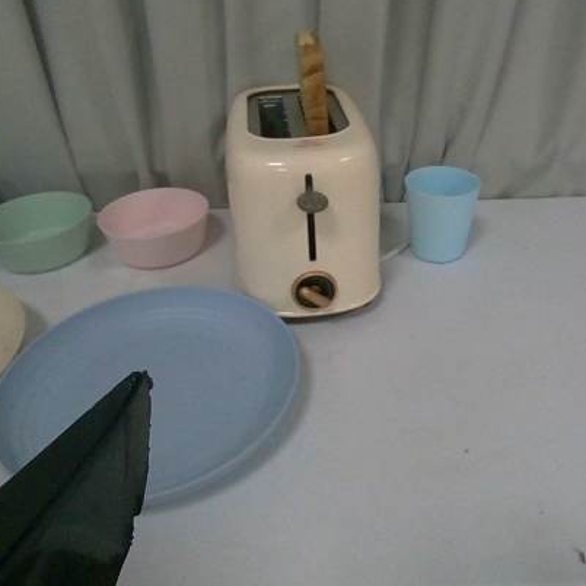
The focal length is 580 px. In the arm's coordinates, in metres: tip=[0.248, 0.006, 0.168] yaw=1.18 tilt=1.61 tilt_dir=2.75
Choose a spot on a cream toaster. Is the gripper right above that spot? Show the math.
Cream toaster: pixel (305, 193)
Spot straight below the gripper: below the picture
Error right in the picture ~ -0.023 m
Error up in the picture ~ 0.345 m
Picture right, in the arm's axes = (cos(yaw), sin(yaw)) = (cos(1.18), sin(1.18)) = (0.381, 0.925)
Picture up, in the arm's axes = (-sin(yaw), cos(yaw)) = (-0.925, 0.381)
Move = error right * picture right + error up * picture up = -0.023 * (0.381, 0.925) + 0.345 * (-0.925, 0.381) = (-0.328, 0.110) m
New position = tip + move = (0.248, 0.006) + (-0.328, 0.110) = (-0.080, 0.116) m
Distance to move = sqrt((-0.328)**2 + 0.110**2) = 0.346 m
Lined up (within 0.02 m)? 0.346 >= 0.02, so no
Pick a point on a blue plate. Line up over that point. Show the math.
Blue plate: pixel (220, 357)
Spot straight below the gripper: below the picture
Error right in the picture ~ -0.098 m
Error up in the picture ~ 0.310 m
Picture right, in the arm's axes = (cos(yaw), sin(yaw)) = (cos(1.18), sin(1.18)) = (0.381, 0.925)
Picture up, in the arm's axes = (-sin(yaw), cos(yaw)) = (-0.925, 0.381)
Move = error right * picture right + error up * picture up = -0.098 * (0.381, 0.925) + 0.310 * (-0.925, 0.381) = (-0.324, 0.027) m
New position = tip + move = (0.248, 0.006) + (-0.324, 0.027) = (-0.076, 0.033) m
Distance to move = sqrt((-0.324)**2 + 0.027**2) = 0.325 m
Lined up already (within 0.02 m)? 0.325 >= 0.02, so no
